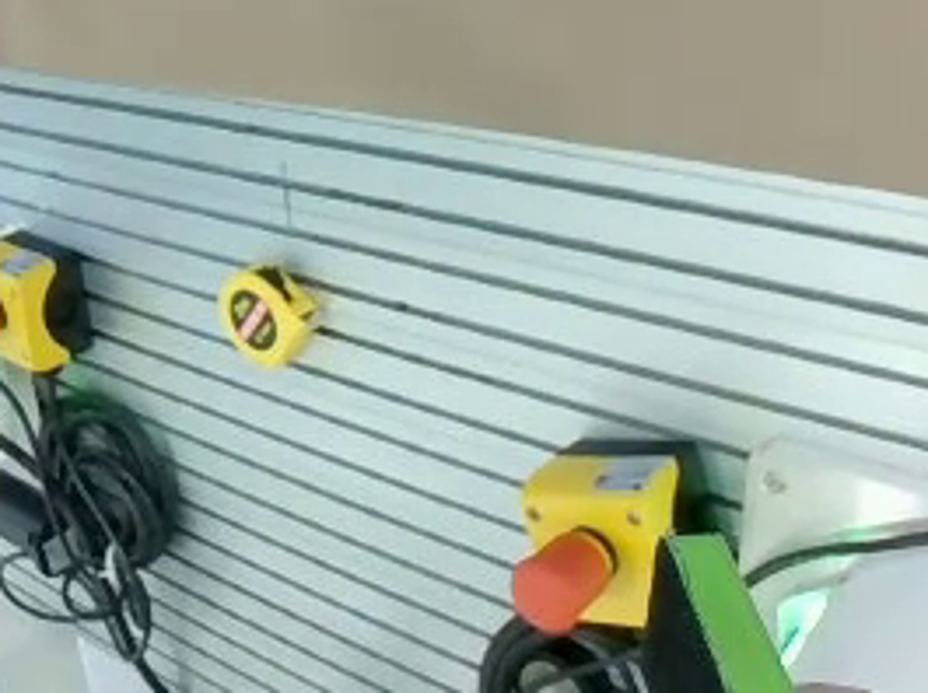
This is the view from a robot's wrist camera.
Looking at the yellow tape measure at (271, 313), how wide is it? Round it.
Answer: Somewhere near 0.06m.
